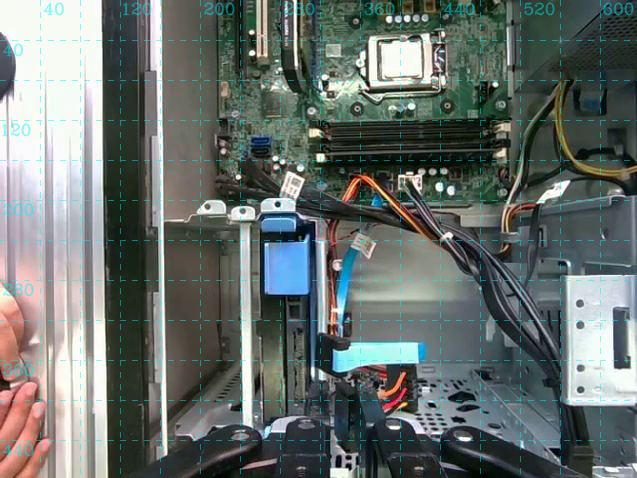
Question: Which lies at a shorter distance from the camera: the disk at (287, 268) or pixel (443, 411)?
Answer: Should be the disk at (287, 268).

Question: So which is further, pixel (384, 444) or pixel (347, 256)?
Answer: Pixel (347, 256).

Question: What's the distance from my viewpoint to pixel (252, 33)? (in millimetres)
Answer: I'd estimate 328 mm.

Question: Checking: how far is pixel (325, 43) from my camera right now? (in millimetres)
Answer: Depth: 334 mm.

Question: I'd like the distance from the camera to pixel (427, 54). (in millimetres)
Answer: The camera is 324 mm from pixel (427, 54).

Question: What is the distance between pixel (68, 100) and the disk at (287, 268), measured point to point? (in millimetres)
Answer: My estimate is 320 mm.

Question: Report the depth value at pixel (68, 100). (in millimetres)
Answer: Somewhere near 371 mm.

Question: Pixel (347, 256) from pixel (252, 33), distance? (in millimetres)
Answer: It's about 204 mm.

